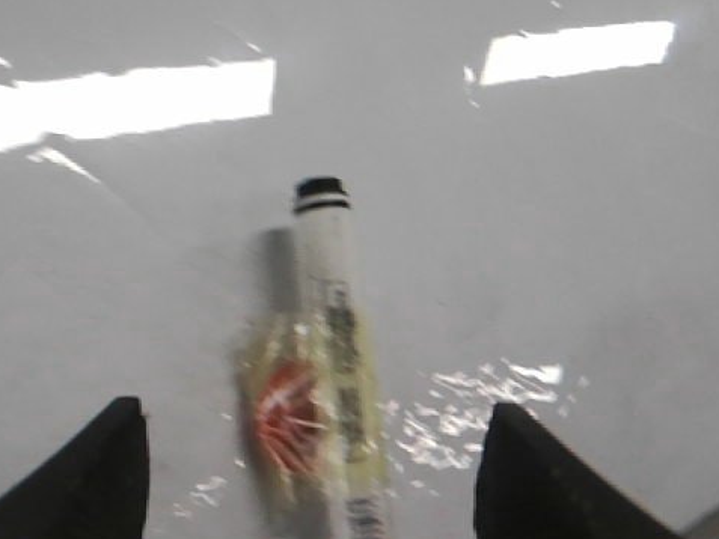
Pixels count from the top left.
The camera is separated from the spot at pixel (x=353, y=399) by 0.19 meters.
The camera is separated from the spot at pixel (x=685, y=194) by 0.32 meters.
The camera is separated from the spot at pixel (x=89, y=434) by 0.10 meters.
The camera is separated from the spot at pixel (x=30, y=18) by 0.19 meters.
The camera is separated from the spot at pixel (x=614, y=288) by 0.28 meters.
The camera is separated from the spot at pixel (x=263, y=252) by 0.21 meters.
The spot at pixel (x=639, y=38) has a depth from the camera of 0.33 meters.
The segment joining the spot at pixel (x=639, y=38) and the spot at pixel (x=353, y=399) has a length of 0.23 meters.
